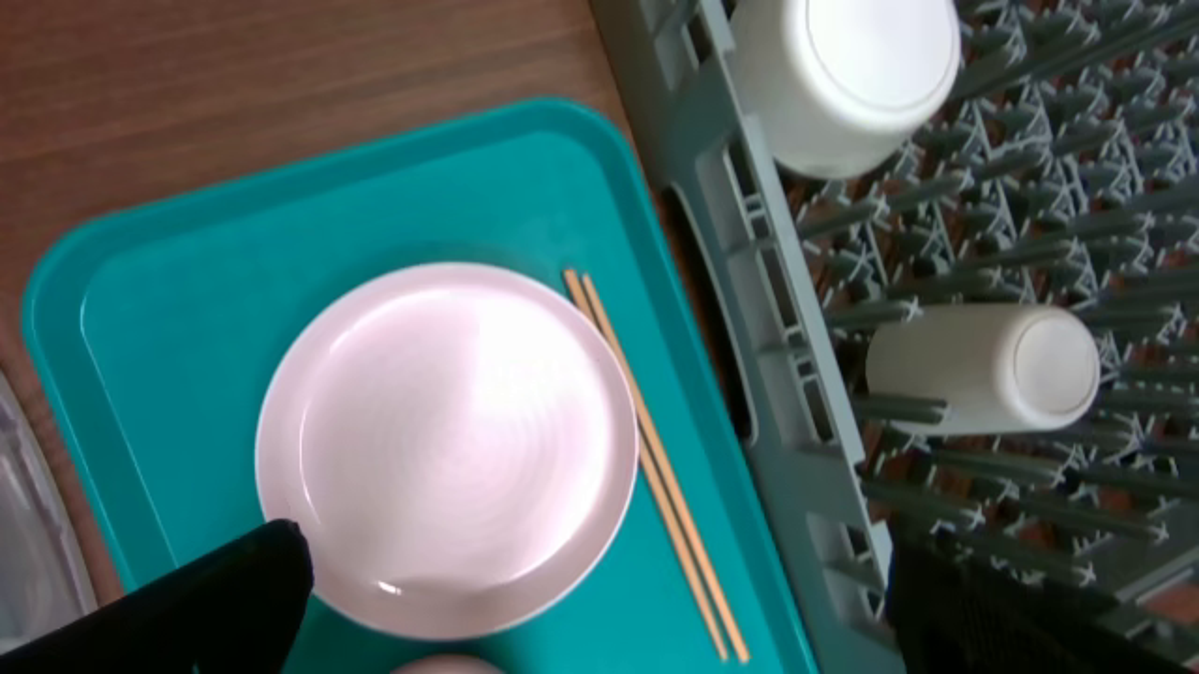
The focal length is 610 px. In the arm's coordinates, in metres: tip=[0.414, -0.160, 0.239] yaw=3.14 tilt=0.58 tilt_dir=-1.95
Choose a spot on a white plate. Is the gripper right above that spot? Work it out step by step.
White plate: at (446, 457)
Where the gripper would land: (494, 432)
Error right in the image ~ -0.024 m
Error up in the image ~ -0.013 m
Image right, in the arm's axes = (cos(yaw), sin(yaw)) = (cos(3.14), sin(3.14)) = (-1.000, 0.002)
Image up, in the arm's axes = (-sin(yaw), cos(yaw)) = (-0.002, -1.000)
Move = error right * image right + error up * image up = -0.024 * (-1.000, 0.002) + (-0.013) * (-0.002, -1.000) = (0.024, 0.013) m
Goal = tip + move = (0.414, -0.160) + (0.024, 0.013) = (0.438, -0.147) m
Distance to move = sqrt(0.024**2 + 0.013**2) = 0.027 m
Lined up (within 0.02 m)? 0.027 >= 0.02, so no
